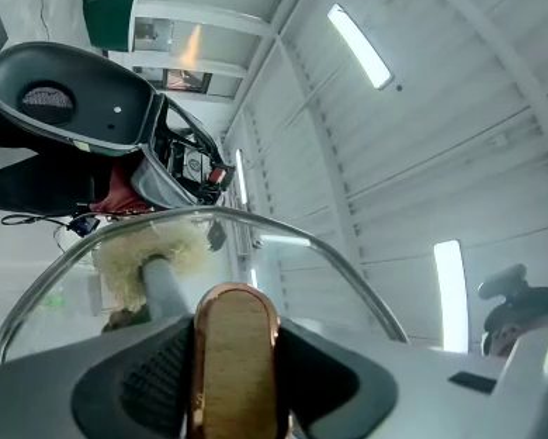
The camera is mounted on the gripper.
1. Give the depth of point (255, 149) relative to the camera.
4.02 meters
2. depth check: point (318, 37) vs point (219, 94), which is farther
point (219, 94)
3. distance from camera to point (332, 156)?
2.45 meters
4. From the camera's point of view, which is nearer: point (200, 49) or point (347, 169)?
point (347, 169)
